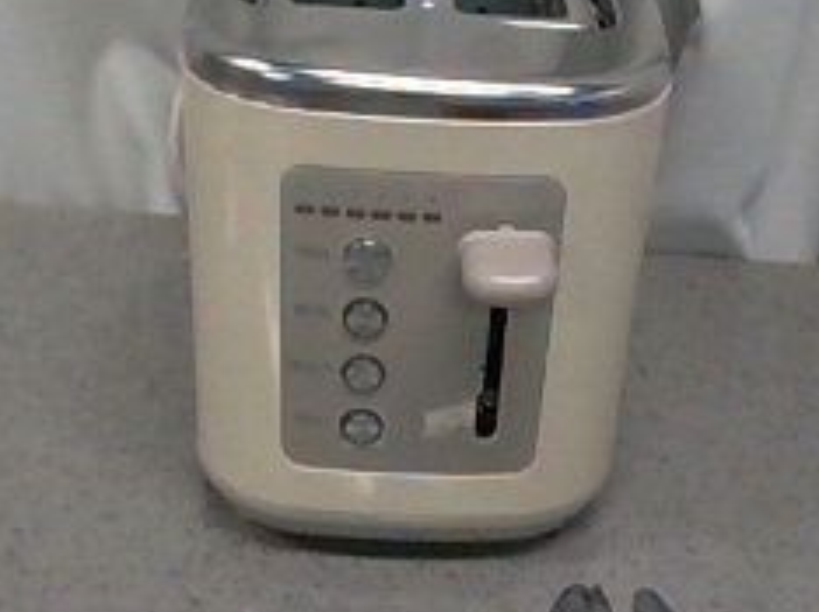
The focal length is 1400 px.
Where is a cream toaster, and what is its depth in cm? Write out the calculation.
Location: (428, 403)
Opposite edges: (183, 185), (644, 221)
Apparent size = √((644 - 183)² + (221 - 185)²) = 462 px
Actual size ≈ 14.3 cm
Depth = focal length · actual size / apparent size = 1400 · 14.3 / 462 = 43.3 cm
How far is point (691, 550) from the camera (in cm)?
51.6
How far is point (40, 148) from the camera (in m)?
0.707
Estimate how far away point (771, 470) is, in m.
0.563
